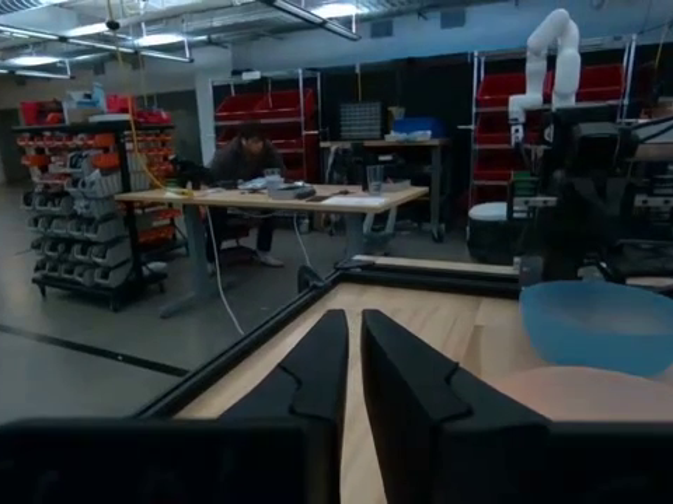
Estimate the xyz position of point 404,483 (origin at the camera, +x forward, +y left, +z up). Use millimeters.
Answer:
(75, -11, -38)

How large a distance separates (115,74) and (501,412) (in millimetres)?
6454

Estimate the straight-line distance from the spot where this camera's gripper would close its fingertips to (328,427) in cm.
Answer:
5.3

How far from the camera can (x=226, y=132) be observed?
211.18 inches

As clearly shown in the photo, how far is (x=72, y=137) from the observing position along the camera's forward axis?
121.76 inches

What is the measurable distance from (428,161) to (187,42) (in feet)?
11.300

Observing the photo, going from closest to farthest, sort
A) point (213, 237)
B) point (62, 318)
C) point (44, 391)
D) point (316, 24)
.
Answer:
1. point (44, 391)
2. point (62, 318)
3. point (213, 237)
4. point (316, 24)

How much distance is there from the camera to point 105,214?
3.089 metres

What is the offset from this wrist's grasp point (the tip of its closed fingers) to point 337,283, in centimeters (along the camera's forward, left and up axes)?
(72.5, 0.6, -3.8)

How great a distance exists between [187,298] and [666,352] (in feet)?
9.705

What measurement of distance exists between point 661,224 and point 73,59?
19.990ft

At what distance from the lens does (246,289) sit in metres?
3.326

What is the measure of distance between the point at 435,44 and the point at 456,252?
8.692ft

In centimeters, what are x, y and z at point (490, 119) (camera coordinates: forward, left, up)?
(382.1, -127.2, 110.1)

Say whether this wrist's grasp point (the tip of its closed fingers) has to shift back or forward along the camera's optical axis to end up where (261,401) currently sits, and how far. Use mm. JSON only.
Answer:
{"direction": "back", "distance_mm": 47}

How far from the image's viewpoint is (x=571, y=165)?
54.2cm

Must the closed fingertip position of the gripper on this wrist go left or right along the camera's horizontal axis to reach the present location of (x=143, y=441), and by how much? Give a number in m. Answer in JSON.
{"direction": "left", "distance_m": 0.021}

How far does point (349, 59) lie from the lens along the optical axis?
16.989 ft

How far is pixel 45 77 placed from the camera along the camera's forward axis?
5.393 m

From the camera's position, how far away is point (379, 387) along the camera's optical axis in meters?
0.088

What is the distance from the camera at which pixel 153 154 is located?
3.414 m

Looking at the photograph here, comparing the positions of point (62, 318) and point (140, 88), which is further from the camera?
point (140, 88)

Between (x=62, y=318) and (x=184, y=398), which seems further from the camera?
(x=62, y=318)

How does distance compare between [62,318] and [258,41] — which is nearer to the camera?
[62,318]

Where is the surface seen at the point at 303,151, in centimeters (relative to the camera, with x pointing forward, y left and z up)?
(495.6, 36.5, 109.1)

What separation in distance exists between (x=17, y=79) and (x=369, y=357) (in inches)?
275.54

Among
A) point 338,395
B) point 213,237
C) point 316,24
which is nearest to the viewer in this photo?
point 338,395
